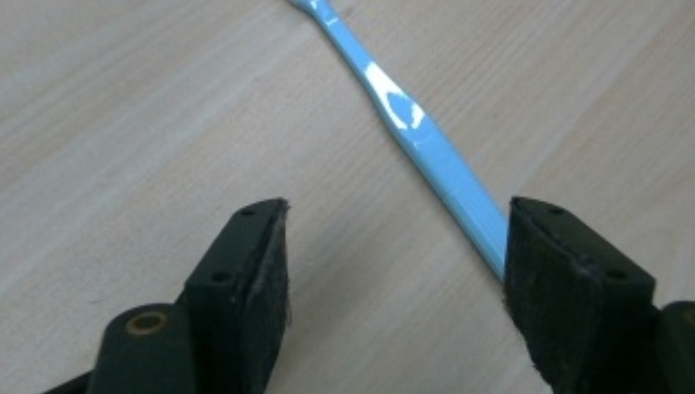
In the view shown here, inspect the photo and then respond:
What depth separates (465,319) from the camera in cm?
14.2

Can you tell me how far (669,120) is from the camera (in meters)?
0.167

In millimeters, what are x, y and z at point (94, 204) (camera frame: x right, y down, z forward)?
(-69, 2, 133)

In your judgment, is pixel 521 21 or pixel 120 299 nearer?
pixel 120 299

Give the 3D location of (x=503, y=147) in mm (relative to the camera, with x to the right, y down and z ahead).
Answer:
(51, -16, 155)

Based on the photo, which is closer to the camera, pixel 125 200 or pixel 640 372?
pixel 640 372

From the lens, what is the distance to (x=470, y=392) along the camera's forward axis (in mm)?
138

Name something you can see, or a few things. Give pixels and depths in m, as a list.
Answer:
- toothbrush (412,122): 0.146 m

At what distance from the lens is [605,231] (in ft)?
0.508

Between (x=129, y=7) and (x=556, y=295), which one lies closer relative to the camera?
(x=556, y=295)

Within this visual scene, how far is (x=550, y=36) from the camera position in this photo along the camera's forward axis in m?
0.166

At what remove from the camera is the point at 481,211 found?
5.64 inches

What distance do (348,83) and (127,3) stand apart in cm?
7.0

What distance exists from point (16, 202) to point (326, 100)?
9.0cm

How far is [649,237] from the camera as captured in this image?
157 millimetres

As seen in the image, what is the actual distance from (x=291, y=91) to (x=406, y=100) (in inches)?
1.39

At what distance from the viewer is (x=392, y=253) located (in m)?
0.143

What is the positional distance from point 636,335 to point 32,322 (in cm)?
13.6
